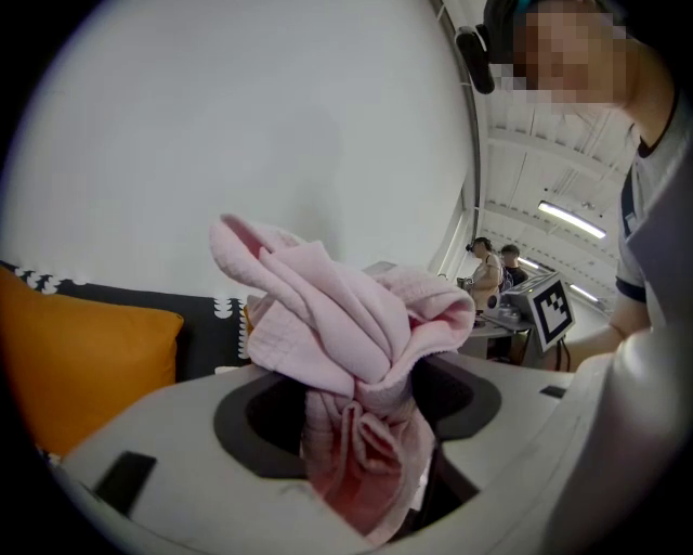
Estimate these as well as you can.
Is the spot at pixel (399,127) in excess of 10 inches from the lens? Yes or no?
yes
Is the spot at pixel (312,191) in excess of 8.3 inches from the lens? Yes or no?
yes
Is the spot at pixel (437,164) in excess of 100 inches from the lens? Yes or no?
no
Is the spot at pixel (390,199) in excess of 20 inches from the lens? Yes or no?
yes
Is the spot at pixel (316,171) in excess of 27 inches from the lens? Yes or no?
no
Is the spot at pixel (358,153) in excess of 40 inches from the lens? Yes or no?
no
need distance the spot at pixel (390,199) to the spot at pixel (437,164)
28.1 inches
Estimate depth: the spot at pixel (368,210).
27.0 inches
